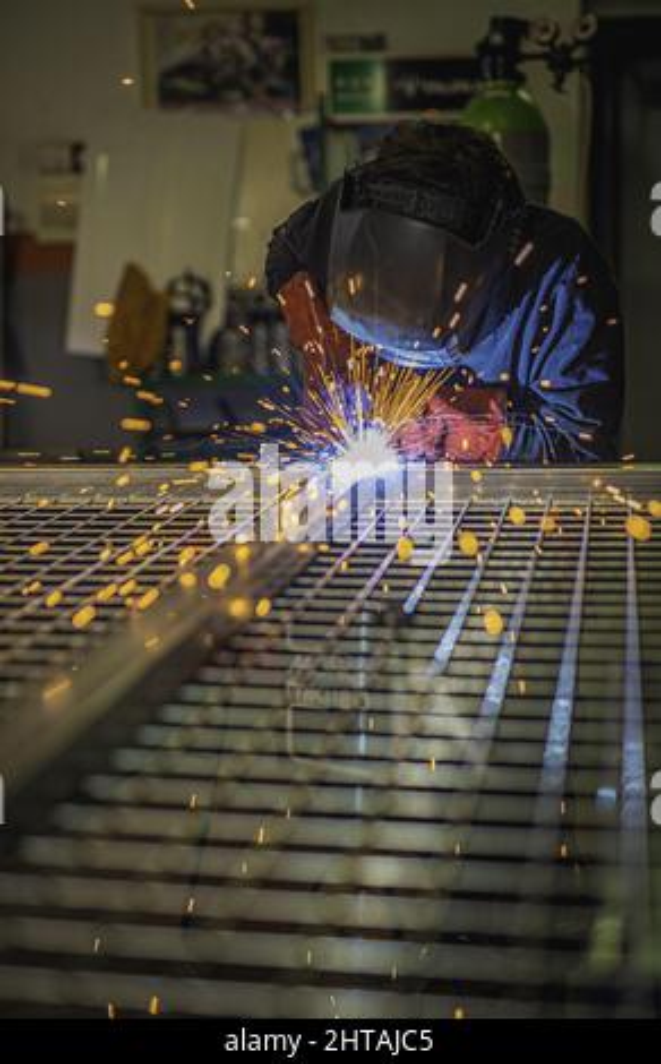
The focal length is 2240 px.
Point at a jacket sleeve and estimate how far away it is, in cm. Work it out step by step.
Location: (571, 365)
Edge pixels: (560, 460), (585, 236)
Size in pixels = √((585 − 560)² + (460 − 236)²) = 225 px
True size ≈ 35.3 cm
Depth = focal length × true size ÷ size in pixels = 2240 × 35.3 ÷ 225 = 351.4 cm
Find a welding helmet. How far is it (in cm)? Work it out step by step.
Location: (417, 266)
Edge pixels: (331, 234), (505, 299)
Size in pixels = √((505 − 331)² + (299 − 234)²) = 186 px
True size ≈ 28.5 cm
Depth = focal length × true size ÷ size in pixels = 2240 × 28.5 ÷ 186 = 343.2 cm
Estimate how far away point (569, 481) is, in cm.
313.2
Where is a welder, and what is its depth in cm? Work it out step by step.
Location: (460, 297)
Edge pixels: (329, 189), (614, 433)
Size in pixels = √((614 − 329)² + (433 − 189)²) = 375 px
True size ≈ 58.4 cm
Depth = focal length × true size ÷ size in pixels = 2240 × 58.4 ÷ 375 = 348.8 cm
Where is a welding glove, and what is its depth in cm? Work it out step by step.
Location: (313, 329)
Edge pixels: (293, 277), (331, 374)
Size in pixels = √((331 − 293)² + (374 − 277)²) = 104 px
True size ≈ 16.7 cm
Depth = focal length × true size ÷ size in pixels = 2240 × 16.7 ÷ 104 = 359.7 cm
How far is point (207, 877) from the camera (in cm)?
220.5
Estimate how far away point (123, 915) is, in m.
2.168
